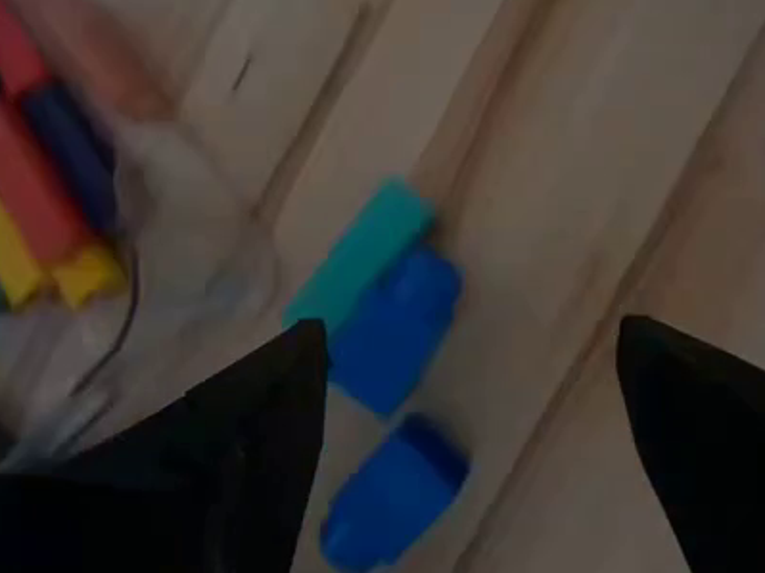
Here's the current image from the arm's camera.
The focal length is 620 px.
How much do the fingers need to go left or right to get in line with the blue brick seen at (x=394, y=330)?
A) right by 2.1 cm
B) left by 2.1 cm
B
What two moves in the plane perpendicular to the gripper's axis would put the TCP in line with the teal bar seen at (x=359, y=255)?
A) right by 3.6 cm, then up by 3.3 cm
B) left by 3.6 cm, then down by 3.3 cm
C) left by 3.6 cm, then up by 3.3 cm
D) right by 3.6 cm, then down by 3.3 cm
B
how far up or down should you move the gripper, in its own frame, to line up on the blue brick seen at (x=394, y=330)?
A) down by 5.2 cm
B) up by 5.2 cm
A
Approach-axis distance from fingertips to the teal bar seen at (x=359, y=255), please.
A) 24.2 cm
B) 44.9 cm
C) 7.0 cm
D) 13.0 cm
D
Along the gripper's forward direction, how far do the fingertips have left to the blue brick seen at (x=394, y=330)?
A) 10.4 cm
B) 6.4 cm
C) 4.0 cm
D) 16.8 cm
A
